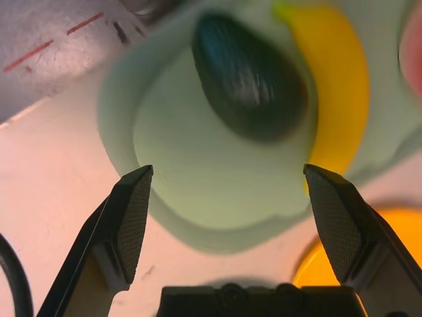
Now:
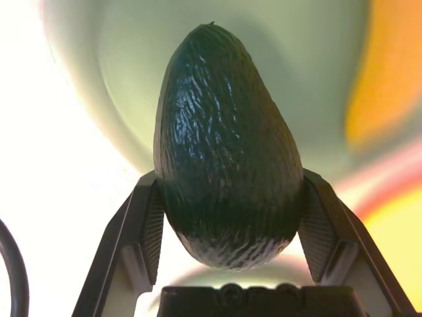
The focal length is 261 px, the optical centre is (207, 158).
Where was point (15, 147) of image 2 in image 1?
[42, 191]
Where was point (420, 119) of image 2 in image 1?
[352, 170]
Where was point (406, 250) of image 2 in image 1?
hidden
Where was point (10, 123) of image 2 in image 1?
[41, 173]
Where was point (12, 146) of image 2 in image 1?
[39, 190]
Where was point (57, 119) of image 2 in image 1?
[82, 169]
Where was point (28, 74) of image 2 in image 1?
[63, 135]
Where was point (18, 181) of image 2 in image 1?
[40, 219]
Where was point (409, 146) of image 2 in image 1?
hidden
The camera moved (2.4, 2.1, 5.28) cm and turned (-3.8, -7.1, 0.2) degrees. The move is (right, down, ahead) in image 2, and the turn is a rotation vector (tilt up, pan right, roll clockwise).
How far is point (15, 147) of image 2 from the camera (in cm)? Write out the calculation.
Same point in image 1: (42, 191)
Lens distortion: small
With the camera's turn undone = (42, 191) rotated by (3.8, 7.1, -0.2) degrees = (85, 172)
Disparity in x = 85 - 15 = 70 px
Pixels from centre = 85 - 207 = -122 px
Depth = (focal length * move right - pixels from centre * move ahead) / disparity = (261 * 2.4 - (-122) * 5.28) / 70 = (626.4 - (-644.16)) / 70 = 1270.56 / 70 = 18.2 cm
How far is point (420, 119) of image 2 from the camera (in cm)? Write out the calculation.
Same point in image 1: (352, 170)
Lens distortion: small
With the camera's turn undone = (352, 170) rotated by (3.8, 7.1, -0.2) degrees = (398, 152)
Disparity in y = 152 - 119 = 33 px
Pixels from centre = 152 - 158 = -6 px
Depth = (focal length * move down - pixels from centre * move ahead) / disparity = (261 * 2.1 - (-6) * 5.28) / 33 = (548.1 - (-31.68)) / 33 = 579.78 / 33 = 17.6 cm
